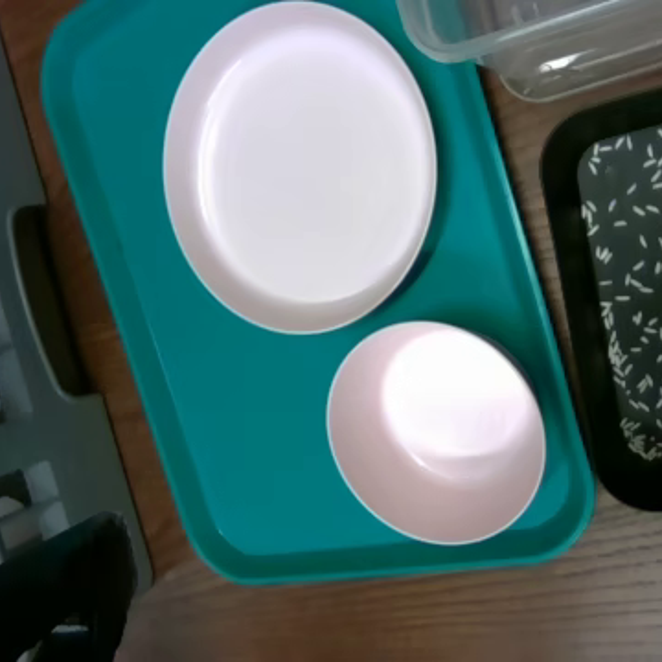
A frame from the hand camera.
Should the camera pan right to bring the white bowl seen at (434, 423) to the centre of the shot?
=> yes
Swinging the camera right or left would put the white bowl seen at (434, 423) closer to the centre of view. Which is it?
=> right
